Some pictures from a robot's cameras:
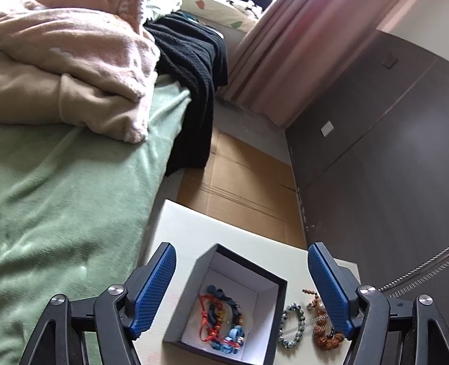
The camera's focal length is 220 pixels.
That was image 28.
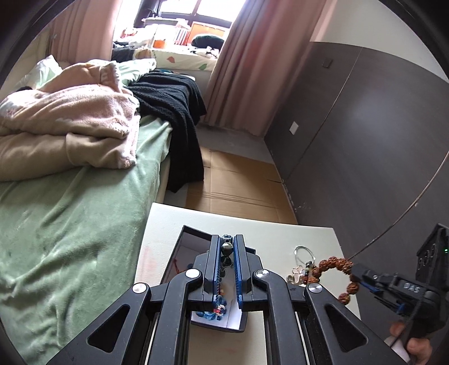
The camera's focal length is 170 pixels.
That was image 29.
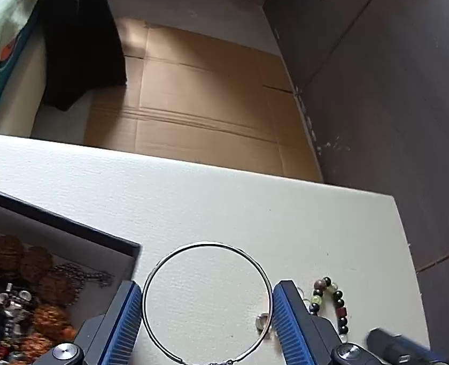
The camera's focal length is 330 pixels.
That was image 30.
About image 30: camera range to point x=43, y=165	20.5 centimetres
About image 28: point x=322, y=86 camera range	134.6 centimetres
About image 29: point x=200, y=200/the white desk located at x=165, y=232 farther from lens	Point x=200, y=200
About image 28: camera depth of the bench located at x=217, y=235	30.5 centimetres
